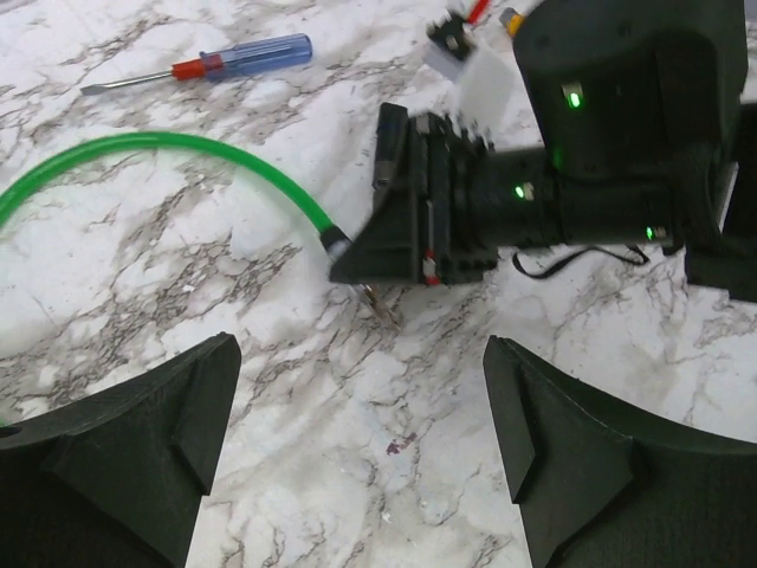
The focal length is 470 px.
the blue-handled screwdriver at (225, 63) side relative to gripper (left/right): left
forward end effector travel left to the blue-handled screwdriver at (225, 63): 32 cm
